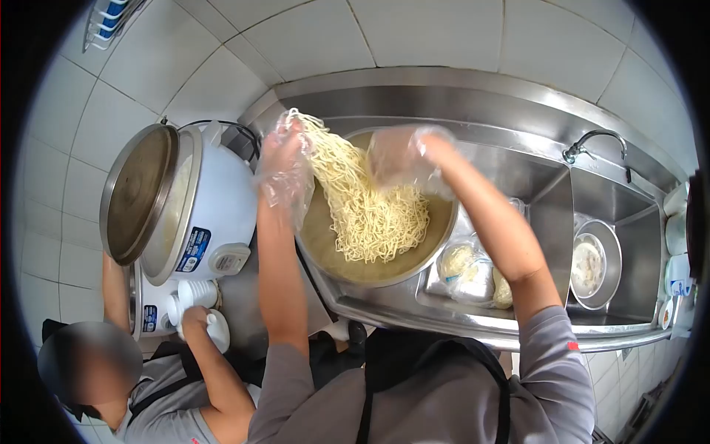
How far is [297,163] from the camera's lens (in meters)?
0.235

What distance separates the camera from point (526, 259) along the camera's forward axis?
21.0 centimetres

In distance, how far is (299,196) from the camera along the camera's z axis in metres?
0.251

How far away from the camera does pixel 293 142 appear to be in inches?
9.26

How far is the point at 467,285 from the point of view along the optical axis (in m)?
0.760

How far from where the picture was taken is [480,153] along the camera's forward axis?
2.637 ft

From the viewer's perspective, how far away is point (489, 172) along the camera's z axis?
0.830 m

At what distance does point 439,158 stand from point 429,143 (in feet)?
0.070

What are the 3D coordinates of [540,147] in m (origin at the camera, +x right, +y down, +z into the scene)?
(0.505, -0.223, 0.452)

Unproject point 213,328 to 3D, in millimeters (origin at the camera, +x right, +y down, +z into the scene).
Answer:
(-472, 327, 574)

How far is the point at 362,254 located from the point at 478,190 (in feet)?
1.161

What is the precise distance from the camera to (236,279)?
0.633 meters

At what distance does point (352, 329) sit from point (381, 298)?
0.798m

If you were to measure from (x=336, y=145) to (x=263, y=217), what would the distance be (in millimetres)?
155

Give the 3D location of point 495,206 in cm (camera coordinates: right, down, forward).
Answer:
(14.6, -2.2, 21.1)

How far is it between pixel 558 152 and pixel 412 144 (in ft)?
1.831

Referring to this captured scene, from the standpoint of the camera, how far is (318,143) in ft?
0.885
